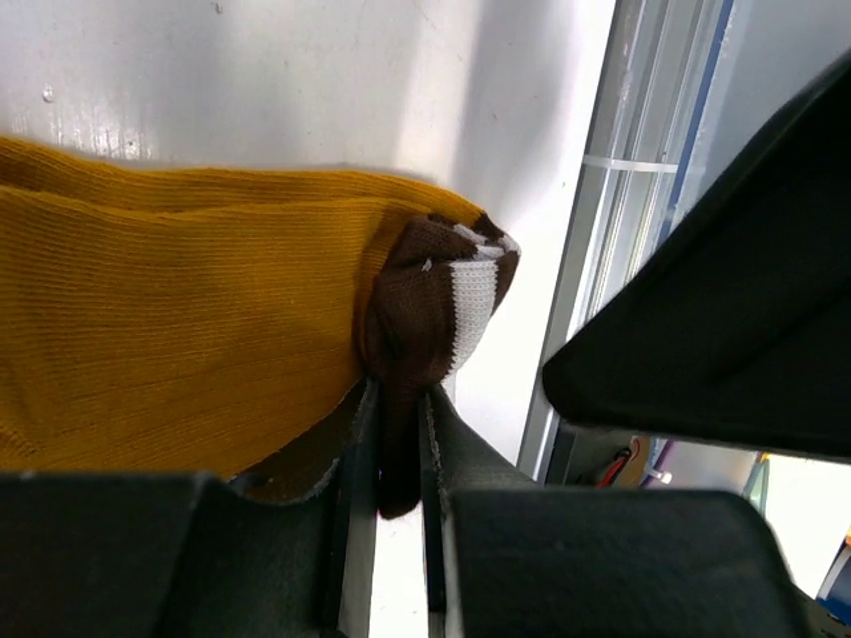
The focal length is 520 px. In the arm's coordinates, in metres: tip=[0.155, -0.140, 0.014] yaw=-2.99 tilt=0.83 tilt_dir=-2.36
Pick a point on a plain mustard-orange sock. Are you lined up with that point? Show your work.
Plain mustard-orange sock: pixel (181, 306)
Spot straight below the gripper: (374, 365)
Gap right in the image ≈ -0.054 m
Gap up in the image ≈ 0.038 m
Image right, in the arm's axes = (cos(yaw), sin(yaw)) = (cos(-2.99), sin(-2.99)) = (-0.989, -0.151)
Image up, in the arm's axes = (-sin(yaw), cos(yaw)) = (0.151, -0.989)
Move = gap right × image right + gap up × image up = -0.054 × (-0.989, -0.151) + 0.038 × (0.151, -0.989) = (0.059, -0.029) m
Target = tip + move = (0.155, -0.140) + (0.059, -0.029) = (0.214, -0.169) m
Distance to move = √(0.059² + (-0.029)²) = 0.066 m
Lined up (within 0.02 m)? 0.066 ≥ 0.02, so no
